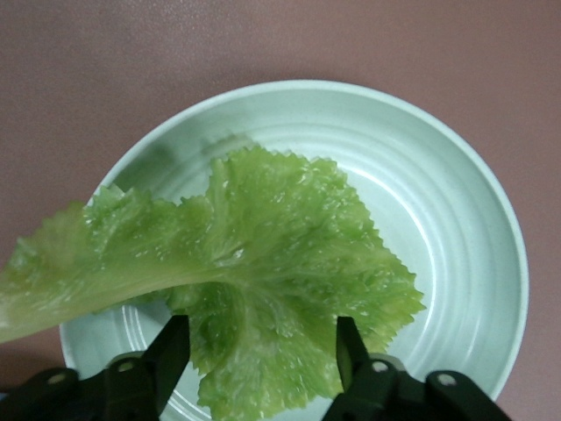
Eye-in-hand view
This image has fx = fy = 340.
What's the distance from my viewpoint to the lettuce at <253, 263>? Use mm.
~133 millimetres
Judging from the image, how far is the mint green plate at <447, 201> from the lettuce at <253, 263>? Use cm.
~8.9 centimetres
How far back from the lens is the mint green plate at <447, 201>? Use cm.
~14.9 centimetres
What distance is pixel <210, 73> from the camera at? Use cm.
~14.7 centimetres
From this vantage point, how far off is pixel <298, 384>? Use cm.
~14.0 centimetres
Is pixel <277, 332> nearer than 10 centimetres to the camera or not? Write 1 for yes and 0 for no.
0
